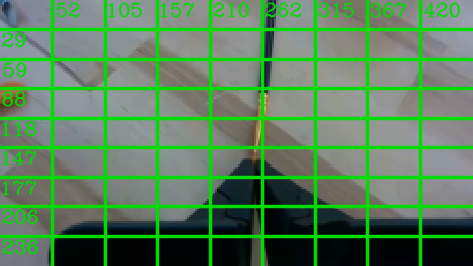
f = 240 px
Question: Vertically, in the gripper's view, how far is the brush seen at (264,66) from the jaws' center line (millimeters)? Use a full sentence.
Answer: The TCP, moving up or down in the tool frame to center on the brush seen at (264,66), needs to go 43 millimetres up.

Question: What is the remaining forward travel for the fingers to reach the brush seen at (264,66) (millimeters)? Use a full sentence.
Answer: The approach-axis offset between the TCP and the brush seen at (264,66) is 36 millimetres.

